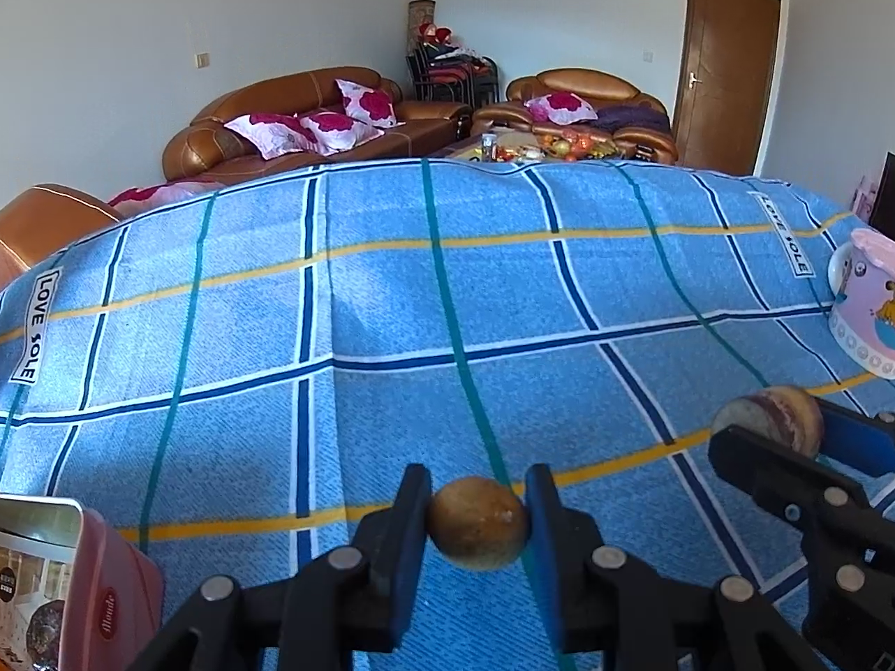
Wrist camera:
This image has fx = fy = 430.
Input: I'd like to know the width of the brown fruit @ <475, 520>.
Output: 2.4 centimetres
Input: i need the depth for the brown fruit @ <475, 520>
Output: 10.1 centimetres
